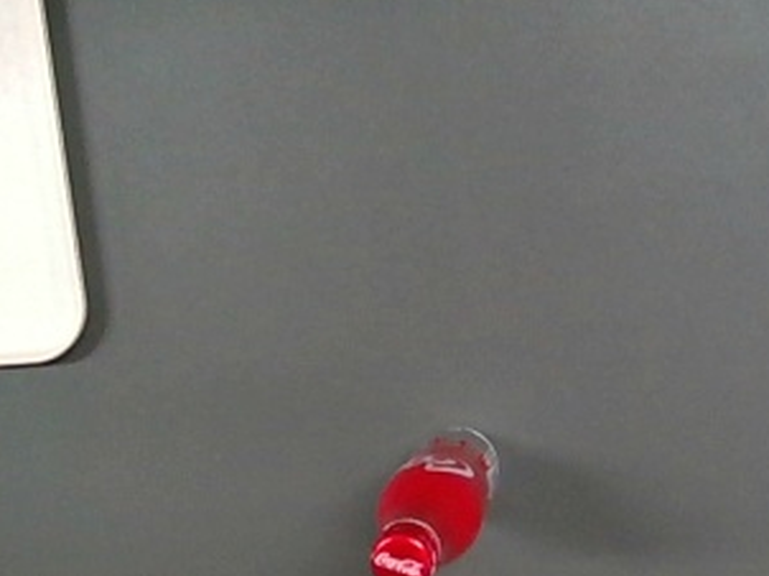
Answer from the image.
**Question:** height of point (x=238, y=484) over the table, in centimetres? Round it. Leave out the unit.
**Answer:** 0

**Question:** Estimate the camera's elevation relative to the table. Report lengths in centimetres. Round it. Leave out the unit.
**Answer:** 59

